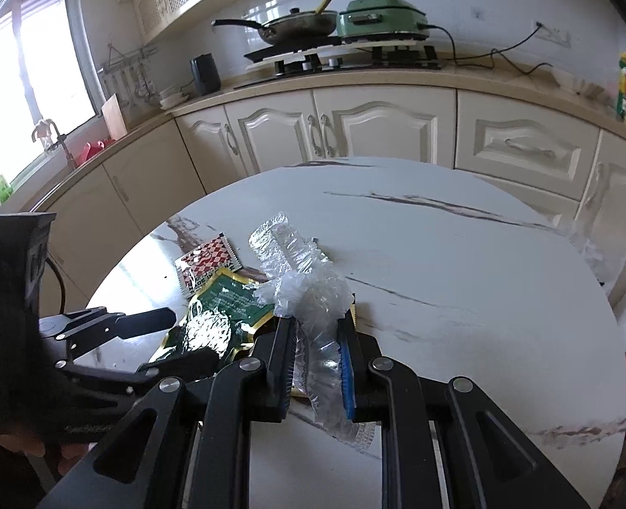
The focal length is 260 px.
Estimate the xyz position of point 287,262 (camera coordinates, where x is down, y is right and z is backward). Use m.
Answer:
(0.004, -0.013, -0.137)

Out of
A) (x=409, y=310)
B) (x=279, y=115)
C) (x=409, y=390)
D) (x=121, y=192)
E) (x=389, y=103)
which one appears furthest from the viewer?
(x=121, y=192)

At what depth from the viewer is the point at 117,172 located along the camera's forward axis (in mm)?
892

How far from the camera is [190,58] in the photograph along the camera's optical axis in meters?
1.367

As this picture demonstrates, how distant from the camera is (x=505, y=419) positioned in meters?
0.046

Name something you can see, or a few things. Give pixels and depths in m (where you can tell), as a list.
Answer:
- pan (299, 25): 0.664 m
- green cooker (380, 19)
- window (18, 92)

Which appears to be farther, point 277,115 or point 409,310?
point 277,115

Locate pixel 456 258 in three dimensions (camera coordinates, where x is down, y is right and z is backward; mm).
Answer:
(4, 122, -202)

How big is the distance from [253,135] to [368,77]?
0.506 m

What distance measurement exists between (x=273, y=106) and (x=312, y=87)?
172 mm

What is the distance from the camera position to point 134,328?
0.166m

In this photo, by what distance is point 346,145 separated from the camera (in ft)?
2.459

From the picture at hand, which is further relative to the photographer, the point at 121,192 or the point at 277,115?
the point at 121,192

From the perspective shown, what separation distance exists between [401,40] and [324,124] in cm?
35.8

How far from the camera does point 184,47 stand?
1310 millimetres

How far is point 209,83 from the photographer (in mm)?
1128

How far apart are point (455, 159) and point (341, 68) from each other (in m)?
0.431

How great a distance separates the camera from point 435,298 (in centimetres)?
18.0
